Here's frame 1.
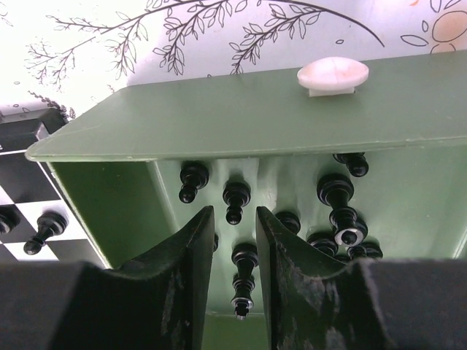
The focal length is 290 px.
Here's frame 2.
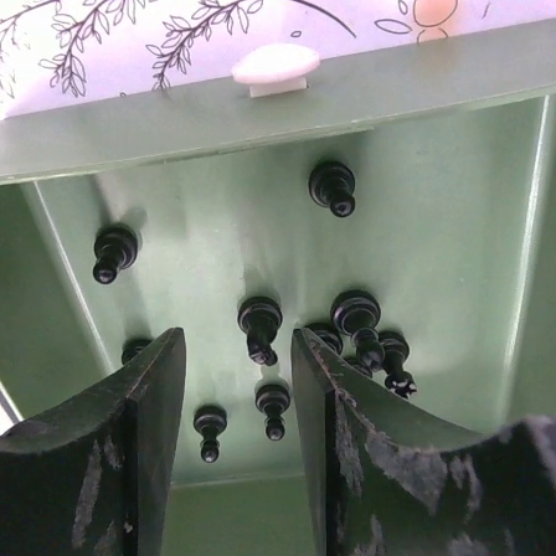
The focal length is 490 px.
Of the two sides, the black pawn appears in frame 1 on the left.
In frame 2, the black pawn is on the left.
